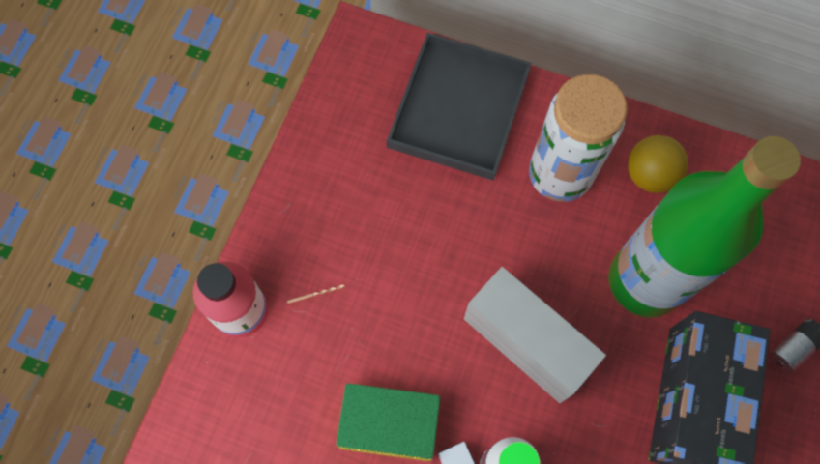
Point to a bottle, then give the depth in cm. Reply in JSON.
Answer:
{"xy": [230, 299], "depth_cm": 71.4}

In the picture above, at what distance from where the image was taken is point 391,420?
740mm

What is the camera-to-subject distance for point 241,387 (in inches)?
30.97

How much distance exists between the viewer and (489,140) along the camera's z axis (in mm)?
862

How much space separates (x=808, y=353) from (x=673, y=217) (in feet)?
0.83

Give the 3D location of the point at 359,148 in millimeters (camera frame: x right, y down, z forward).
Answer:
(-52, -86, 863)

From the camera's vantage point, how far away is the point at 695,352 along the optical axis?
2.358 ft

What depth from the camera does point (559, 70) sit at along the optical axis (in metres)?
1.07

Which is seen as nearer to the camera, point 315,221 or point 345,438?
point 345,438

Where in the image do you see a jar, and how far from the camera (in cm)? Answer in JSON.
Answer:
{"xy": [577, 136], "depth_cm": 70.5}

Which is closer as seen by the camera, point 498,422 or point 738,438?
point 738,438

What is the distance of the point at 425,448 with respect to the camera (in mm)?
733

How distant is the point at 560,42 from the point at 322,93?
1.034ft

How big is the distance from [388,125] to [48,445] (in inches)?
43.11

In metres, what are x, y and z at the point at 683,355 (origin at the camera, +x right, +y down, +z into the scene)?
(0.239, 0.108, 0.737)

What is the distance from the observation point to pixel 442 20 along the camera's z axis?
3.503 ft

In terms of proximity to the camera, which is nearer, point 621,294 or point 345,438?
point 345,438

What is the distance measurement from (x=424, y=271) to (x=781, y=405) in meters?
0.36

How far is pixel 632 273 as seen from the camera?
743 mm
